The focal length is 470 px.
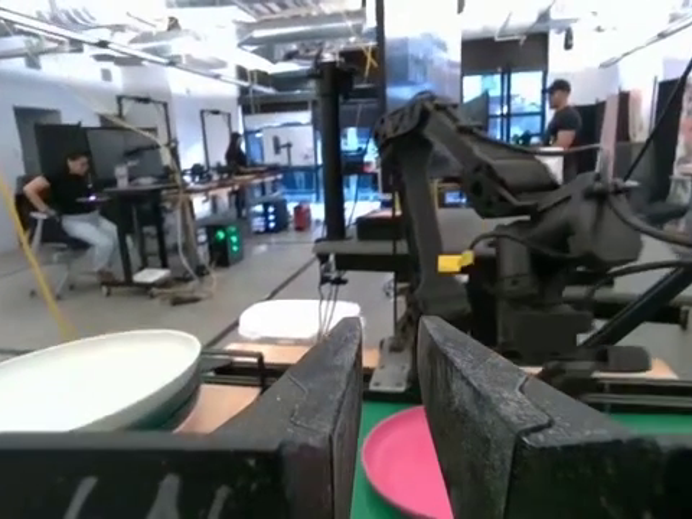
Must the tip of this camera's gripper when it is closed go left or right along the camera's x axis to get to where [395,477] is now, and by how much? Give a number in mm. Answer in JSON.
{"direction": "right", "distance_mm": 40}

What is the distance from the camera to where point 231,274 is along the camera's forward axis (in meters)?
4.299

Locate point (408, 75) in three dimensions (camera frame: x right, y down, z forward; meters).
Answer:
(0.127, -0.373, 0.948)

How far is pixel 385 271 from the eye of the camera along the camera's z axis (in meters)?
0.980

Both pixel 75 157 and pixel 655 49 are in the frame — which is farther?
pixel 655 49

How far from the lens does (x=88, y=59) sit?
5.059m

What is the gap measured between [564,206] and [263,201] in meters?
5.065

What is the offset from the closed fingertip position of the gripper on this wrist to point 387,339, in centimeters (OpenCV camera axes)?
(5.8, 11.4, 67.0)

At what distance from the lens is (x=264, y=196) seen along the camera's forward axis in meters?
5.274

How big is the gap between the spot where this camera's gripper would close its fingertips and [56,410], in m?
0.326

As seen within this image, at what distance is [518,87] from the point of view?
490.3 centimetres

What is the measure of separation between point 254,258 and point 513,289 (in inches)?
178.78

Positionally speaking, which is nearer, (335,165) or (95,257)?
(335,165)

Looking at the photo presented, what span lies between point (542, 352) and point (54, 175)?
4374mm

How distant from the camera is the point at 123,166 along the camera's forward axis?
3819 mm

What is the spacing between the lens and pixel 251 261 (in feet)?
15.467

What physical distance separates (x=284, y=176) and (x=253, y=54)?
4.505 ft

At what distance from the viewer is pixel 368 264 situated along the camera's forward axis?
3.260 feet

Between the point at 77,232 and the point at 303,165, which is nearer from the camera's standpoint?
the point at 77,232

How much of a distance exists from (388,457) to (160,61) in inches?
212.51

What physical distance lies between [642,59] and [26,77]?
644.1cm

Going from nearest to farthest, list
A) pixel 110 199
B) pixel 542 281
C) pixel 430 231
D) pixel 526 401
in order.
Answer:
pixel 526 401, pixel 542 281, pixel 430 231, pixel 110 199

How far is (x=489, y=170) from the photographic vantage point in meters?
0.456

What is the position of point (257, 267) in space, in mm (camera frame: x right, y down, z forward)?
(-847, 77, 4471)

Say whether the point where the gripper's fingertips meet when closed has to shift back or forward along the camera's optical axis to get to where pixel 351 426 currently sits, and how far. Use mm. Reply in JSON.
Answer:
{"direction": "back", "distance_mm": 30}

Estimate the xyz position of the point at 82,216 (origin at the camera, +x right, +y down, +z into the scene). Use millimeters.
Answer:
(-2209, -357, 3913)

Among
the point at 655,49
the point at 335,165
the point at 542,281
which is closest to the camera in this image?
the point at 542,281
